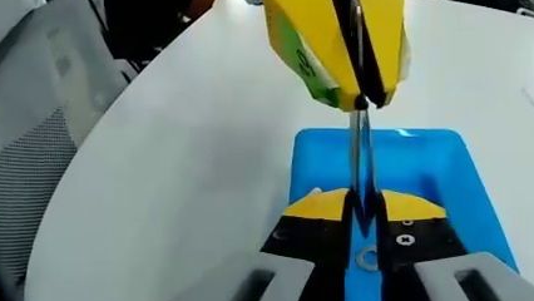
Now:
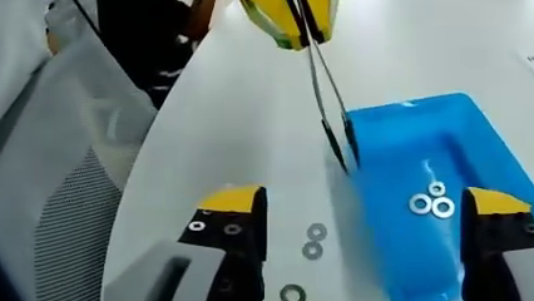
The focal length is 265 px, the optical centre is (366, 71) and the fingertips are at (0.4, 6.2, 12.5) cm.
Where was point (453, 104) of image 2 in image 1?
[440, 142]
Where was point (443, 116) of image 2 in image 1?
[428, 152]
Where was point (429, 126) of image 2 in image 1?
[407, 160]
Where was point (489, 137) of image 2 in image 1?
[471, 182]
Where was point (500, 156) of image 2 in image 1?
[478, 203]
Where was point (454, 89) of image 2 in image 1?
[446, 125]
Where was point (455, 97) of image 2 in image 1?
[445, 133]
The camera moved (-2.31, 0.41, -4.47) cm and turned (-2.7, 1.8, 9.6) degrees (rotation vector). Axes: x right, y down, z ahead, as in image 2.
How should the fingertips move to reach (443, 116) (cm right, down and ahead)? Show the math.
Same point in image 1: (428, 152)
Lens distortion: small
Without the rotation = (428, 152) rotated by (2.7, -1.8, -9.6) degrees = (430, 128)
Disparity in x = 430 - 443 = -13 px
Pixels from centre = 430 - 366 = 64 px
Depth = (focal length * move right - pixels from centre * move ahead) / disparity = (265 * (-2.31) - 64 * (-4.47)) / (-13) = (-612.15 - (-286.08)) / (-13) = -326.07 / (-13) = 25.1 cm
Right of the camera ~ 7.5 cm
Down from the camera ~ 4.4 cm
Offset = (right, down, depth) - fingertips = (7.5, 4.4, 25.1) - (0.4, 6.2, 12.5) = (7.1, -1.8, 12.6) cm
Is that point where the fingertips would close? no
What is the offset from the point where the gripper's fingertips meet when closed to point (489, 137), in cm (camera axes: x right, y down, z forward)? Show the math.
Same point in image 1: (471, 182)
Lens distortion: too large to triangulate
Depth ~ 20.9 cm
Right of the camera ~ 10.7 cm
Down from the camera ~ 5.7 cm
Offset = (right, down, depth) - fingertips = (10.7, 5.7, 20.9) - (0.4, 6.2, 12.5) = (10.3, -0.5, 8.4) cm
Is that point where the fingertips would close? no
